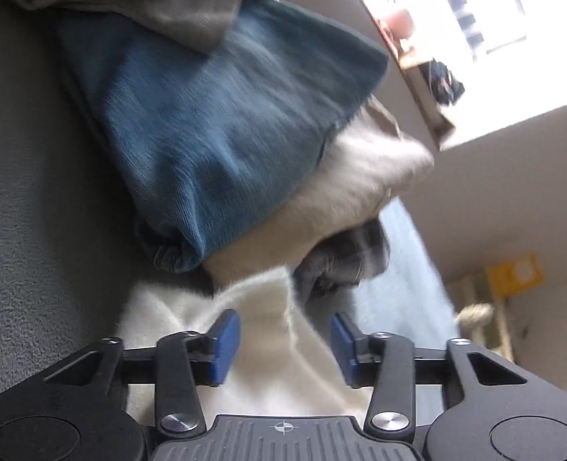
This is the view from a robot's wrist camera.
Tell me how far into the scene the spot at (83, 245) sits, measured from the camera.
15.0 cm
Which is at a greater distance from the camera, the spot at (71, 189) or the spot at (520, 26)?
the spot at (520, 26)
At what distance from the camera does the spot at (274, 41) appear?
24.6 cm
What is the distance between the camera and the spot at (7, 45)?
12.9 cm
